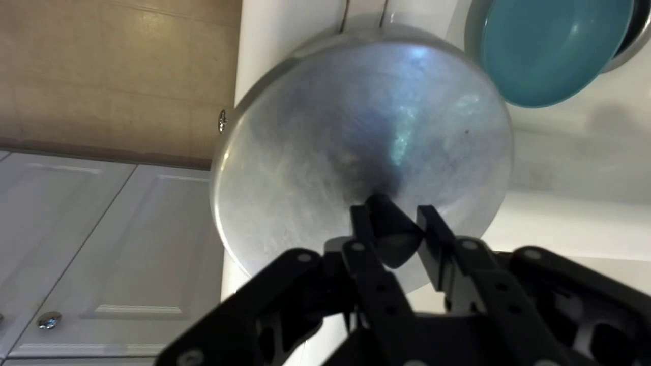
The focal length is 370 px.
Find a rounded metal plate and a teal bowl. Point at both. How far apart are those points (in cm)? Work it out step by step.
Rounded metal plate: at (374, 117), depth ≈ 15.3 cm
Teal bowl: at (550, 38), depth ≈ 35.4 cm
Gap across the image ≈ 22.2 cm
Depth gap = 35.4 - 15.3 = 20.1 cm
Straight-line distance = √(gap across the image² + depth gap²) = √(22.2² + 20.1²) = 29.9 cm
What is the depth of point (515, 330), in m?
0.080
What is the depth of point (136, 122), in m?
1.132
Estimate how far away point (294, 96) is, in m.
0.145
